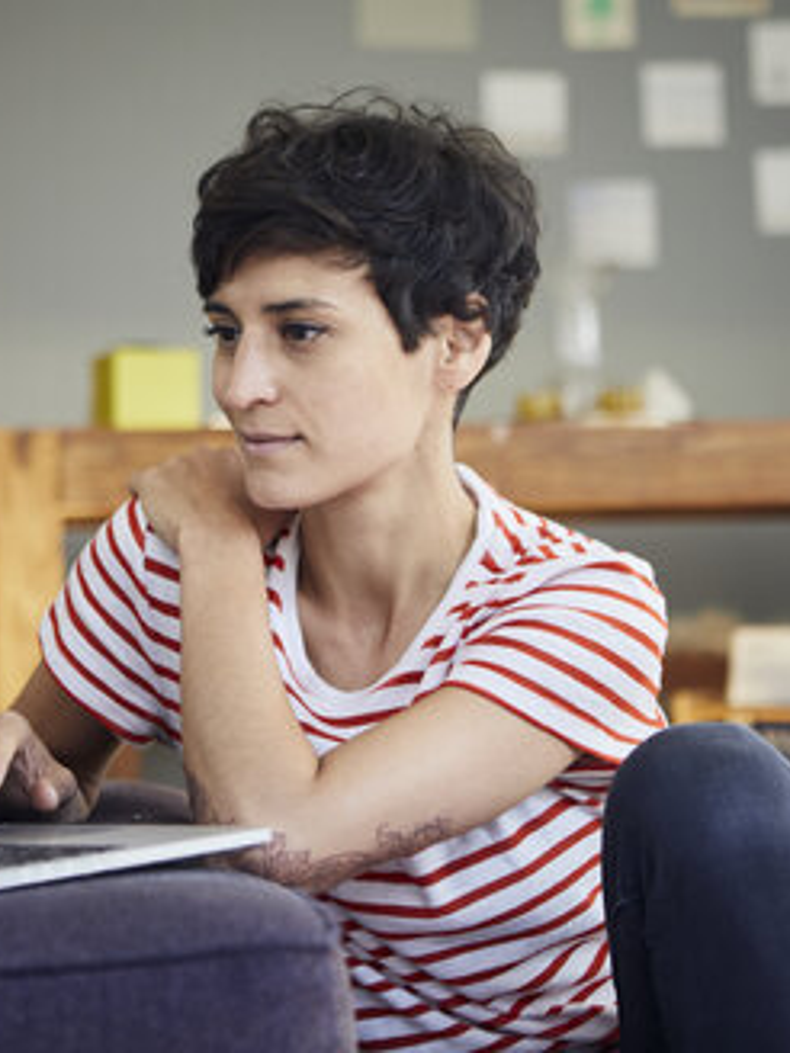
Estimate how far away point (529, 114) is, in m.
3.699
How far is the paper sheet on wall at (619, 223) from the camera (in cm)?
369.5
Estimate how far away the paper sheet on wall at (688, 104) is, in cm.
369.5
